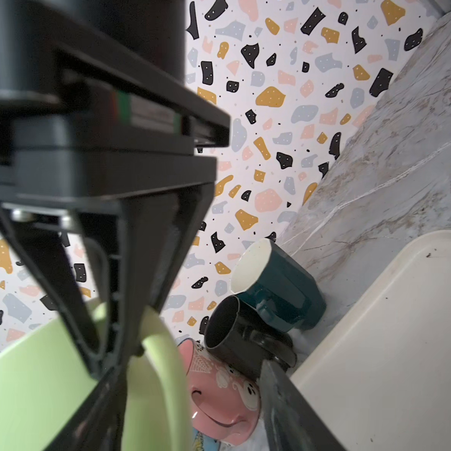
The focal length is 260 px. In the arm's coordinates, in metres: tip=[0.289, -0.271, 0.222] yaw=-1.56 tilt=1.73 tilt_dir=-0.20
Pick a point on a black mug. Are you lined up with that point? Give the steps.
Black mug: at (243, 341)
Going straight down, the gripper lands at: (191, 382)
Gap right in the image ≈ -0.058 m, ignoring height (the point only appears right of the landing spot because of the viewpoint)
Gap up in the image ≈ 0.214 m
Image right, in the arm's axes = (cos(yaw), sin(yaw)) = (cos(-1.56), sin(-1.56)) = (0.011, -1.000)
Image up, in the arm's axes = (-sin(yaw), cos(yaw)) = (1.000, 0.011)
Move = gap right · image right + gap up · image up = -0.058 · (0.011, -1.000) + 0.214 · (1.000, 0.011) = (0.213, 0.060) m
Target = tip + move = (0.289, -0.271) + (0.213, 0.060) = (0.502, -0.211) m
Distance to move = √(0.213² + 0.060²) = 0.221 m
Lined up (within 0.02 m)? 0.221 ≥ 0.02, so no
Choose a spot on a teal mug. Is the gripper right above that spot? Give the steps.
Teal mug: at (271, 282)
Going straight down, the gripper lands at: (191, 382)
Gap right in the image ≈ 0.020 m
Gap up in the image ≈ 0.212 m
Image right, in the arm's axes = (cos(yaw), sin(yaw)) = (cos(-1.56), sin(-1.56)) = (0.011, -1.000)
Image up, in the arm's axes = (-sin(yaw), cos(yaw)) = (1.000, 0.011)
Move = gap right · image right + gap up · image up = 0.020 · (0.011, -1.000) + 0.212 · (1.000, 0.011) = (0.212, -0.018) m
Target = tip + move = (0.289, -0.271) + (0.212, -0.018) = (0.501, -0.289) m
Distance to move = √(0.212² + (-0.018)²) = 0.213 m
Lined up (within 0.02 m)? 0.213 ≥ 0.02, so no
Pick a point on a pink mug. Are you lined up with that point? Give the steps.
Pink mug: at (225, 396)
Going straight down, the gripper lands at: (191, 382)
Gap right in the image ≈ -0.120 m, ignoring height (the point only appears right of the landing spot because of the viewpoint)
Gap up in the image ≈ 0.196 m, ignoring height (the point only appears below the landing spot because of the viewpoint)
Image right, in the arm's axes = (cos(yaw), sin(yaw)) = (cos(-1.56), sin(-1.56)) = (0.011, -1.000)
Image up, in the arm's axes = (-sin(yaw), cos(yaw)) = (1.000, 0.011)
Move = gap right · image right + gap up · image up = -0.120 · (0.011, -1.000) + 0.196 · (1.000, 0.011) = (0.195, 0.122) m
Target = tip + move = (0.289, -0.271) + (0.195, 0.122) = (0.484, -0.149) m
Distance to move = √(0.195² + 0.122²) = 0.230 m
Lined up (within 0.02 m)? 0.230 ≥ 0.02, so no
